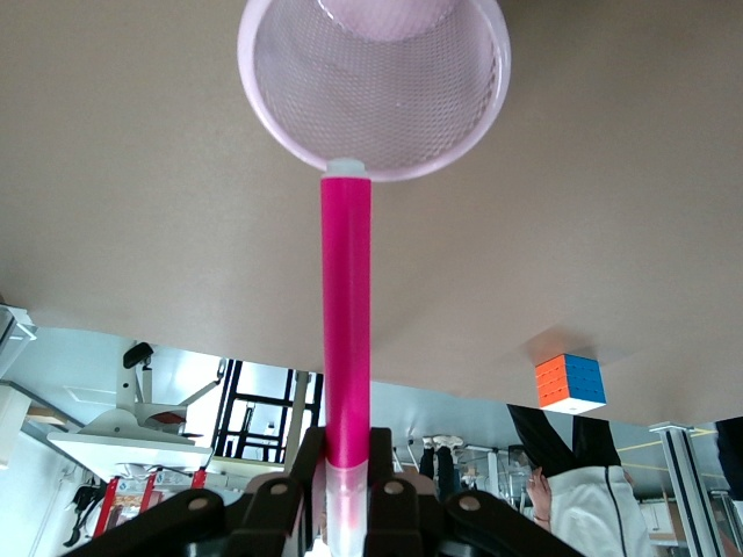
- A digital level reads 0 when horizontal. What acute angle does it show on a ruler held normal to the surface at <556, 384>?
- 8 deg
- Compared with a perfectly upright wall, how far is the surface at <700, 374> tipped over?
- 90 deg
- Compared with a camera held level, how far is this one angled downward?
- 31 deg
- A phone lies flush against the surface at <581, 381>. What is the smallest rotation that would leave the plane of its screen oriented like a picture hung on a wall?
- 13 deg
